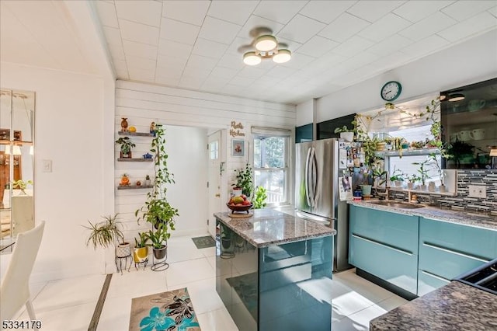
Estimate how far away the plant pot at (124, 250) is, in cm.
314.5
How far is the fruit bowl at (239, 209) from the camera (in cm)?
237.7
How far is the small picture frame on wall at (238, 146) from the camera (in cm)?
412.7
